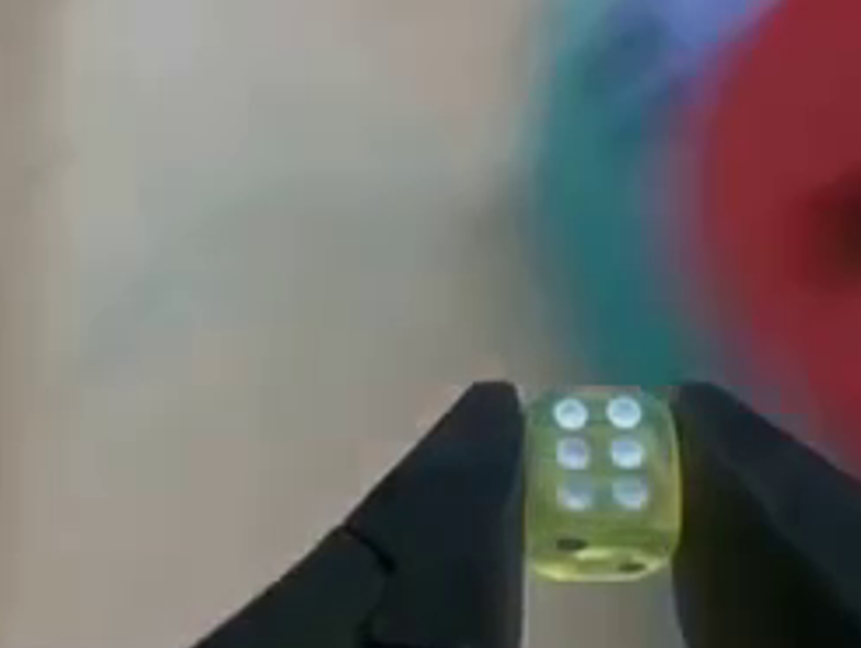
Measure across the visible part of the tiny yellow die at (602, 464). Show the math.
Actual size ≈ 1.8 cm
Edges: (600, 386), (605, 579)
Size in the image = √((605 − 600)² + (579 − 386)²) = 193 px
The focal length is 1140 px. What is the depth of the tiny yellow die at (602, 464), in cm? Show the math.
Depth = focal length × actual size / size in the image = 1140 × 1.8 / 193 = 10.6 cm
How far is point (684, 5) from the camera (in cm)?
26.0
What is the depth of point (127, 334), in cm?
24.8
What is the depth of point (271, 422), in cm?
23.8
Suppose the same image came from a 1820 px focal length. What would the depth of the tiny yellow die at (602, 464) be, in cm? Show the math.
Depth = focal length × actual size / size in the image = 1820 × 1.8 / 193 = 17.0 cm
